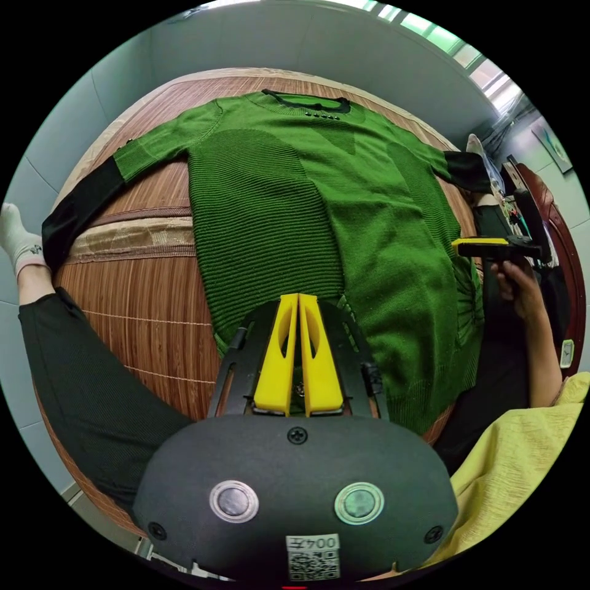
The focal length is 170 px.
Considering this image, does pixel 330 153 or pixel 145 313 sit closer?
pixel 145 313

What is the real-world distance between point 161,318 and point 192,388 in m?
0.083

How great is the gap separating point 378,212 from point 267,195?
6.11 inches

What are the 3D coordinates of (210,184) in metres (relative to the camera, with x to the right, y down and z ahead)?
(-0.110, -0.147, 0.173)

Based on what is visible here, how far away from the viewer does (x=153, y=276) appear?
15.8cm

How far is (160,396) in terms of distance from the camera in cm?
14.8

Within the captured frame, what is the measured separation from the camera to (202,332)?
163mm

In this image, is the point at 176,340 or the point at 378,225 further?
the point at 378,225

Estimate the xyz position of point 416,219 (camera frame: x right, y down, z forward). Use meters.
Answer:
(0.202, -0.138, 0.234)

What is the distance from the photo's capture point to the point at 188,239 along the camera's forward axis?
0.168 metres

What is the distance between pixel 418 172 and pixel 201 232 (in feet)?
1.489

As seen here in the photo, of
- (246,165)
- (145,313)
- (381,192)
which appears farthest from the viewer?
(381,192)

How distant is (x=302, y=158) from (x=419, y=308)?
27.3 centimetres

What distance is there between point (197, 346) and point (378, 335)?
0.659 feet

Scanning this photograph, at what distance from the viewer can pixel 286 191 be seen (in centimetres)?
19.0

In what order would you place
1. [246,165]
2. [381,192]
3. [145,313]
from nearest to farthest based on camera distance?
[145,313] → [246,165] → [381,192]

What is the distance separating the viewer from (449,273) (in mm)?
214

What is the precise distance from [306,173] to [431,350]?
1.010 feet

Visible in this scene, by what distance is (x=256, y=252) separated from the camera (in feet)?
0.568

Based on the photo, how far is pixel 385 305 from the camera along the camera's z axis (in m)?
0.190

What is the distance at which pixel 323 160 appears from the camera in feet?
0.705

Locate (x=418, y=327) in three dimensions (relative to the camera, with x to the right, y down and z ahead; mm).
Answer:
(160, 35, 195)

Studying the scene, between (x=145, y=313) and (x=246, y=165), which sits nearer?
(x=145, y=313)
